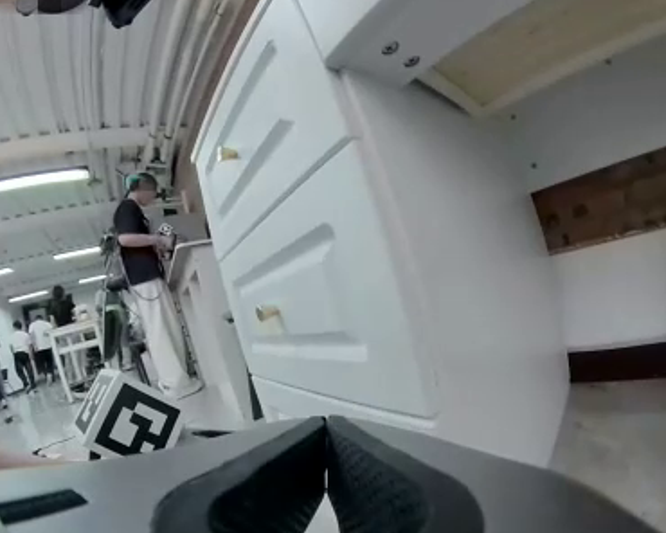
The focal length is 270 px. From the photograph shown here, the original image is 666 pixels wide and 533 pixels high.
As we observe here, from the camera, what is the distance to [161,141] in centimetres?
282.4

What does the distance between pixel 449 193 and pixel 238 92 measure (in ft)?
0.93

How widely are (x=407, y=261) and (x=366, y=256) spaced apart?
0.03m

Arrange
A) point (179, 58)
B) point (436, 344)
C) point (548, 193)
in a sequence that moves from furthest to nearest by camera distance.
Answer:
point (179, 58) → point (548, 193) → point (436, 344)

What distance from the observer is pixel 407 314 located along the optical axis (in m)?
0.18

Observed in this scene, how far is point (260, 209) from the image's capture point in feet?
1.02

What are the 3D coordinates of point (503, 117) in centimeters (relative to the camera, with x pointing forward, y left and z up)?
(53.5, -39.1, 34.6)

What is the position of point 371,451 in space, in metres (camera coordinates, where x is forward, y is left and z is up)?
(0.074, -0.013, -0.058)

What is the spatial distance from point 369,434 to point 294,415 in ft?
1.04

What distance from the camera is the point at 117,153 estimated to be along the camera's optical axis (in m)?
2.97

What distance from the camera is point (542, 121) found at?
0.48 meters

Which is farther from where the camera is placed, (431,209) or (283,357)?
(283,357)

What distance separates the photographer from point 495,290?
0.27 meters

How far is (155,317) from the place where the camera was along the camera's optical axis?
1485 mm

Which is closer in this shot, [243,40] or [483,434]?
[483,434]

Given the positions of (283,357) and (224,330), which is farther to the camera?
(224,330)

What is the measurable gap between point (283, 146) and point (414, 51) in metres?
0.15

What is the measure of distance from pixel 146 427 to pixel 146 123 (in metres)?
3.93

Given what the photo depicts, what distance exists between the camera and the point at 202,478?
56 millimetres

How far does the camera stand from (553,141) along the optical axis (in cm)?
47.3

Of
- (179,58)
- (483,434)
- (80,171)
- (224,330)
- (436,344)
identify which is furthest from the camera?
(80,171)

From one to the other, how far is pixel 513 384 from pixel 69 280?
5890 millimetres

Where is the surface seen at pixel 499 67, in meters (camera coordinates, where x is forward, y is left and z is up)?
(0.270, -0.207, 0.250)
